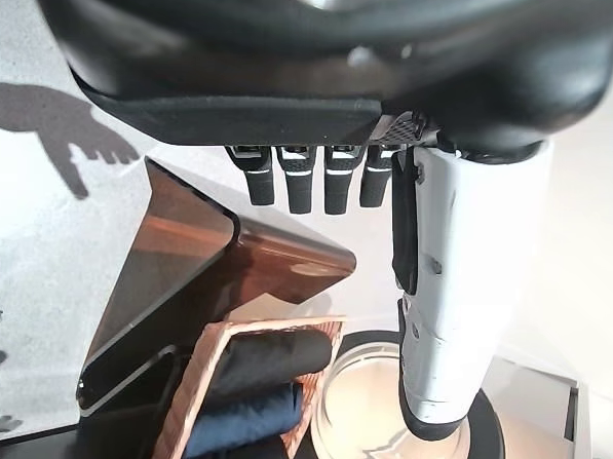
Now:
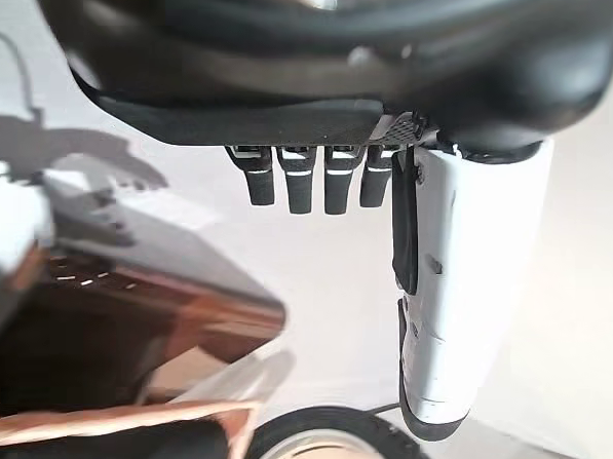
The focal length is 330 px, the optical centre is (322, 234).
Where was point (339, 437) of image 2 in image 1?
[392, 347]
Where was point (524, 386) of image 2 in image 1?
[525, 319]
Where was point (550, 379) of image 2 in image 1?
[550, 313]
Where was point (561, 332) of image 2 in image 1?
[563, 272]
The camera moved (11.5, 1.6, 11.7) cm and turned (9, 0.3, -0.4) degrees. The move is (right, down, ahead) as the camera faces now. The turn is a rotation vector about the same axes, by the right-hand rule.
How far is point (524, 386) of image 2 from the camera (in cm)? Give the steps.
In image 1: (525, 319)
Lens distortion: small
Corrected for the turn = (525, 319) rotated by (-9, -0.3, 0.4) degrees = (533, 378)
Shift in x = 533 − 524 = 9 px, too small to triangulate
Estimated depth ≈ 148.6 cm
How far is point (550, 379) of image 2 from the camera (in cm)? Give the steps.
In image 1: (550, 313)
Lens distortion: small
Corrected for the turn = (550, 313) rotated by (-9, -0.3, 0.4) degrees = (559, 372)
Shift in x = 559 − 550 = 9 px, too small to triangulate
Estimated depth ≈ 139.8 cm
